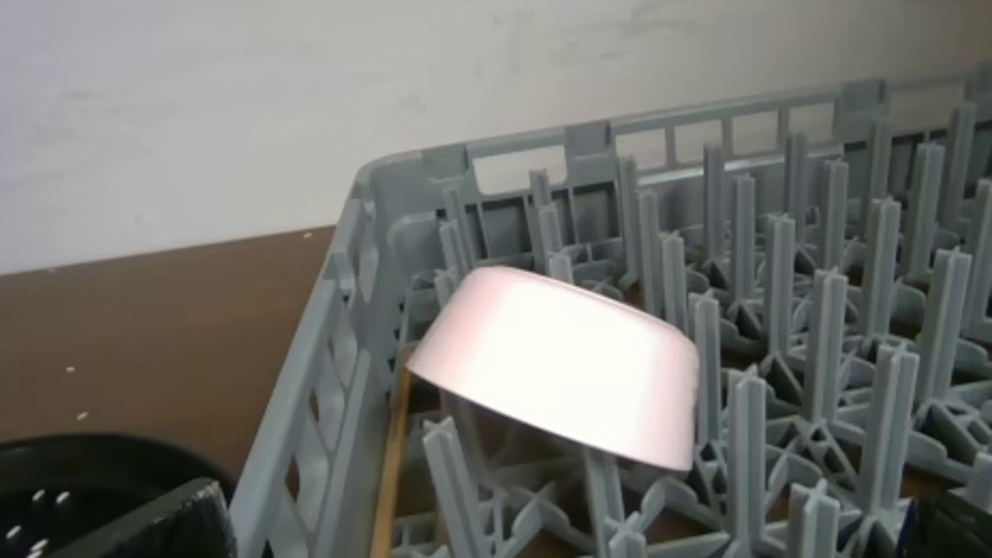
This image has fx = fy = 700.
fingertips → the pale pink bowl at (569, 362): 0.140 meters.
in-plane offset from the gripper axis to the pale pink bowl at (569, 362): Right by 0.004 meters; down by 0.056 meters.
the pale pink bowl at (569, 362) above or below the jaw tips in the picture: Above.
